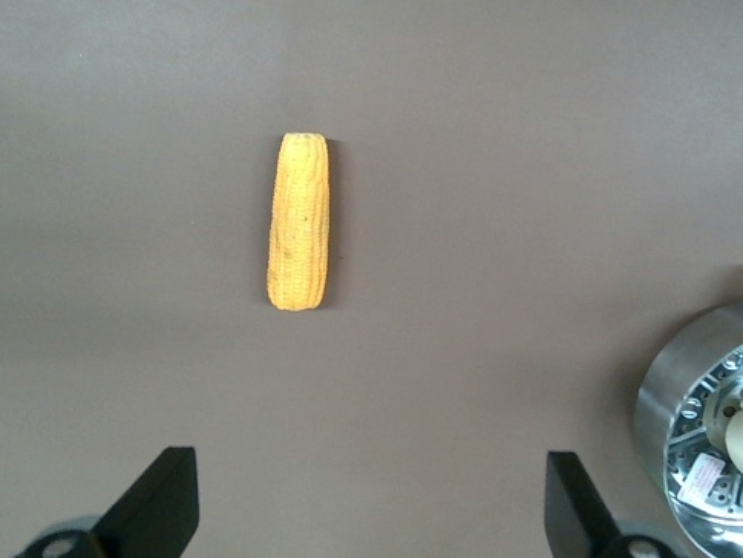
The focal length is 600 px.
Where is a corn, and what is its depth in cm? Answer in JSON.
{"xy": [301, 193], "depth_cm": 49.4}
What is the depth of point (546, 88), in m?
0.518
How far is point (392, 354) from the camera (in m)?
0.566
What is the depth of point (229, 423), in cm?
58.4
